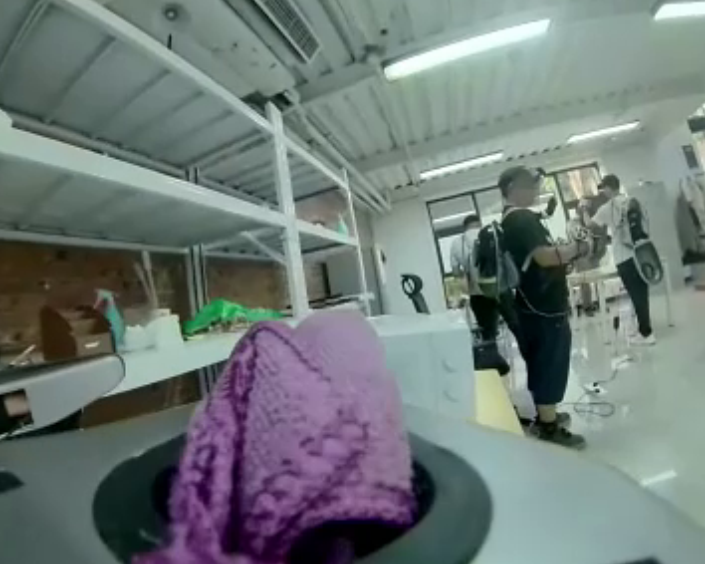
The camera's distance to point (x=508, y=226) is greater than its distance to point (x=226, y=150) by one foot.
A string stretched from point (x=226, y=150) to point (x=508, y=226) would measure five feet.
The depth of point (x=158, y=104) is three feet.
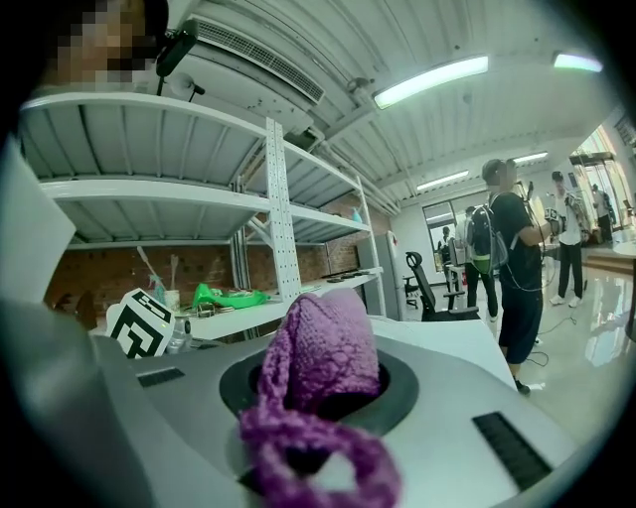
The camera's distance to point (x=367, y=197) is greater than its distance to point (x=407, y=324) by ten feet.
A string stretched from point (x=242, y=215) to point (x=392, y=169) would measure eleven feet.
The depth of point (x=385, y=256) is seven feet.
